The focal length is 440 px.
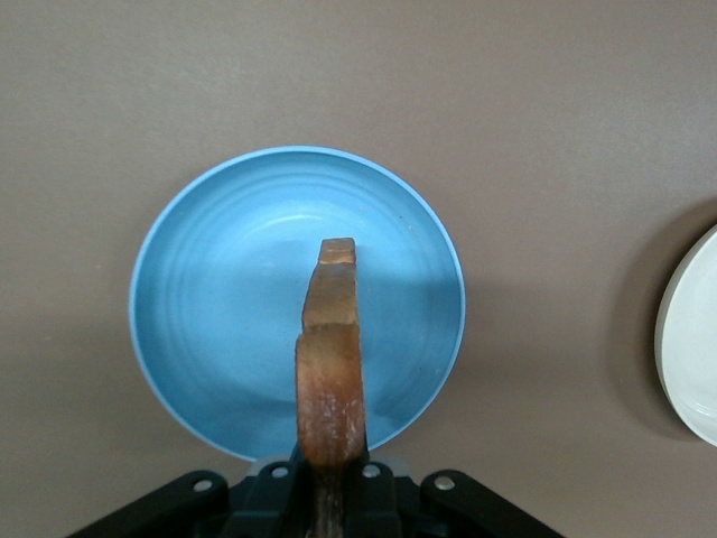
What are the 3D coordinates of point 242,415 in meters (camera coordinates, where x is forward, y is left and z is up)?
(0.282, 0.078, -0.092)

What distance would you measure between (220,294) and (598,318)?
26.7 cm

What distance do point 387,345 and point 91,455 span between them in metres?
0.212

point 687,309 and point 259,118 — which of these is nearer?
point 259,118

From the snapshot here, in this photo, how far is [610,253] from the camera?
1.007 feet

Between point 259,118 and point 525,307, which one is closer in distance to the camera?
point 259,118

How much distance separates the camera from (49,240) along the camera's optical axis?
26.0 centimetres

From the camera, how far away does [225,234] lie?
26.6 centimetres

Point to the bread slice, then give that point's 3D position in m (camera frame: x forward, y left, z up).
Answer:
(331,370), at (0.119, 0.008, -0.026)

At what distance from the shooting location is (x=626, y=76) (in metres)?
0.284

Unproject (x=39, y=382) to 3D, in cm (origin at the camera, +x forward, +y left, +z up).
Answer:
(27.5, 20.6, -7.0)

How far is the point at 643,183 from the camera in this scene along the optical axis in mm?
300

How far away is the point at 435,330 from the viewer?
288 millimetres

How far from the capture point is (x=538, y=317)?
1.015ft

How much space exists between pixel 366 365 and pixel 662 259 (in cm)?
22.8

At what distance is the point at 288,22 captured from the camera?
253 mm

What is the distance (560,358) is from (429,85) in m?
0.213
